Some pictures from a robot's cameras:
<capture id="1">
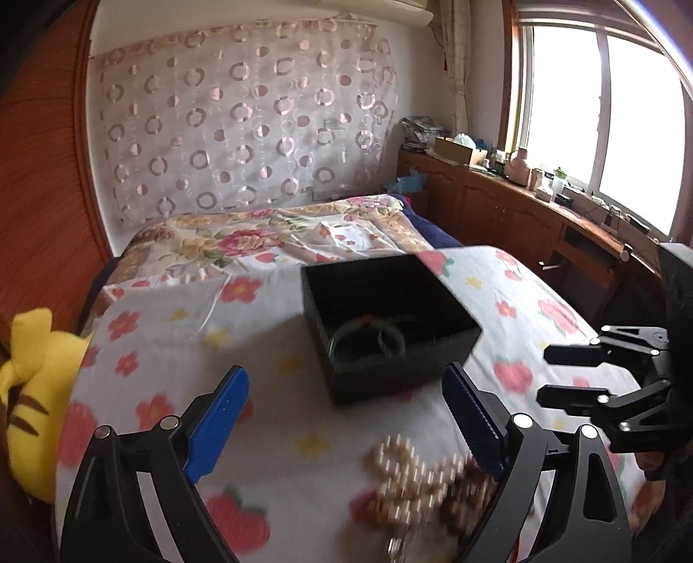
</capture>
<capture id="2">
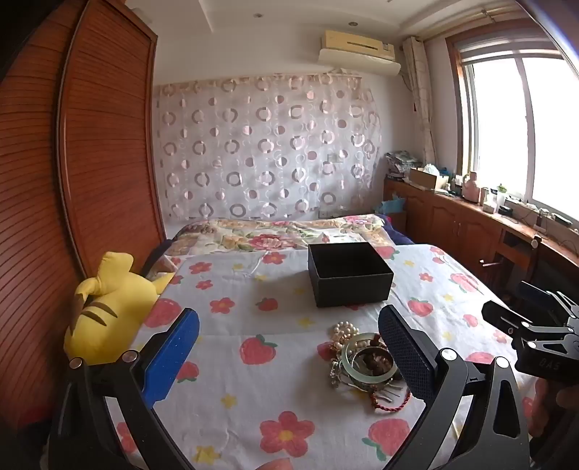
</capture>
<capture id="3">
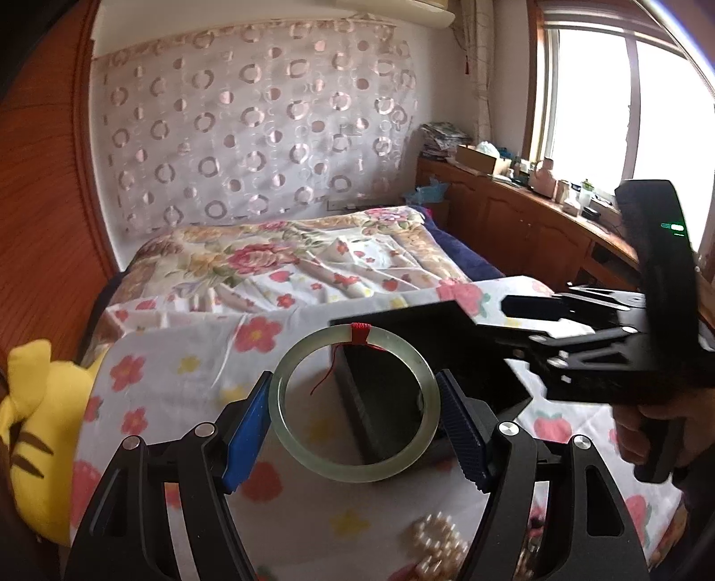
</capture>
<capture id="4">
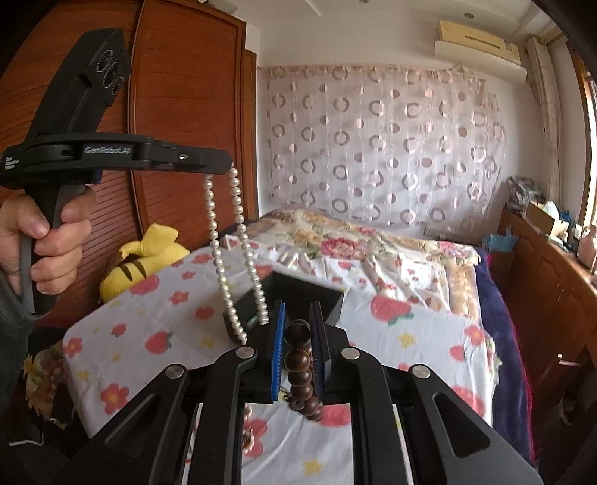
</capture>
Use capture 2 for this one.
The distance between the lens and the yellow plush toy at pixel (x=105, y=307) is 435 mm.
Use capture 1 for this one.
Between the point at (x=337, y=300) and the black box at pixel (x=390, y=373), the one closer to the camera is the black box at pixel (x=390, y=373).
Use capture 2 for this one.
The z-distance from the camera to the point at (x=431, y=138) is 1701 mm.
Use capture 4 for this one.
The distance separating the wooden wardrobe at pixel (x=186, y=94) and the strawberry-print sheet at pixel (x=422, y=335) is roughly 1237 mm.
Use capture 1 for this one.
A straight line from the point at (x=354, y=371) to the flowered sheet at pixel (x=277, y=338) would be 113 mm long.
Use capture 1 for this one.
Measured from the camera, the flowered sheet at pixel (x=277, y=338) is 254 mm away.
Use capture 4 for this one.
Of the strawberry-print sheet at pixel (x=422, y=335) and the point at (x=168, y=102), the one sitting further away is the point at (x=168, y=102).
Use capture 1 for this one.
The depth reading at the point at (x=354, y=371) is 168 mm.
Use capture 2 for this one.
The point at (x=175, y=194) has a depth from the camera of 2001 mm.
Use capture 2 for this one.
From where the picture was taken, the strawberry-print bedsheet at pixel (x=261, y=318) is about 327 mm away.
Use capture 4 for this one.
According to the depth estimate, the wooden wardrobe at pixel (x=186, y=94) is 801 mm from the camera.
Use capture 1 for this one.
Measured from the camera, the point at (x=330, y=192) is 2009 mm away.
